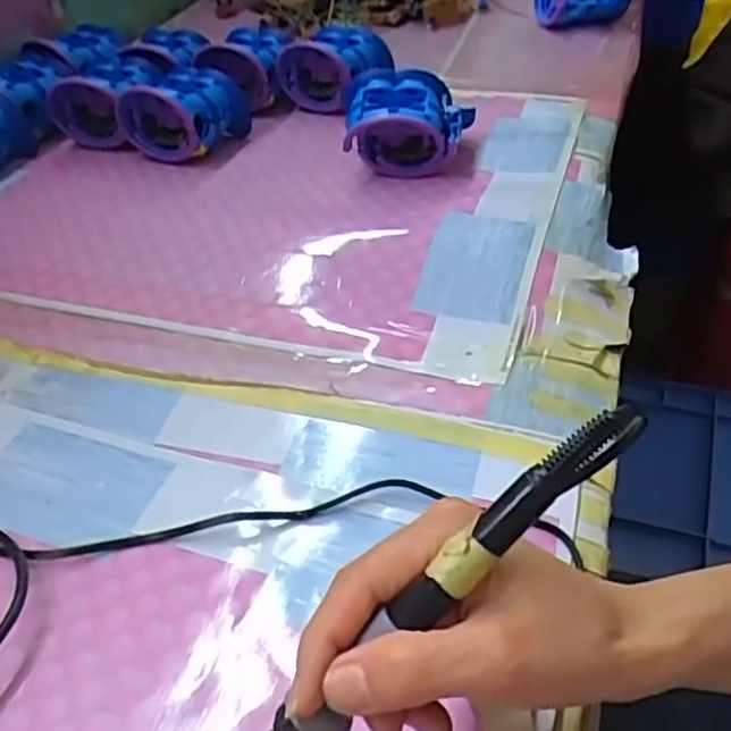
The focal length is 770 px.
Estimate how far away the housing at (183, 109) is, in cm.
69.5
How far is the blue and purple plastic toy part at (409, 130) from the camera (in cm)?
64.7
